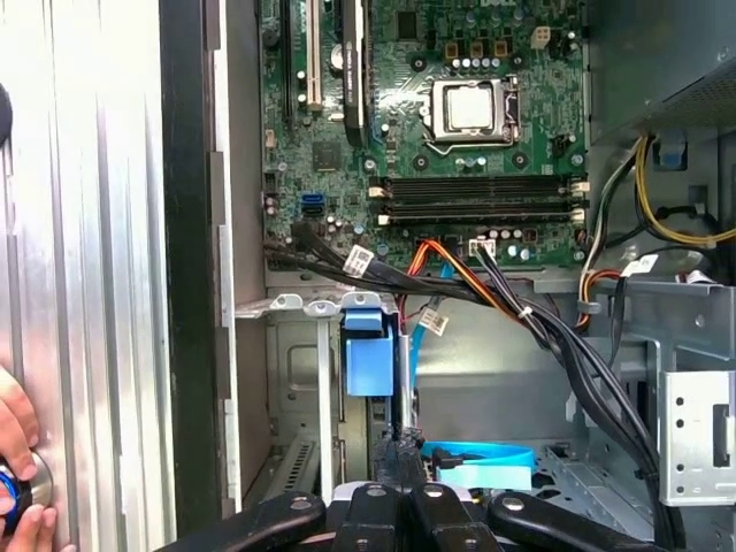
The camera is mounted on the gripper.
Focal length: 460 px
depth reading for the spot at <534, 251>:
346 mm
the spot at <334, 81> z distance from camera:
344 mm
the spot at <434, 193> distance to camera:
339 mm
camera range to the spot at <388, 508>:
104 mm
the spot at <668, 84> distance from viewpoint:
258 mm
the spot at <704, 87> distance from lens:
243 mm
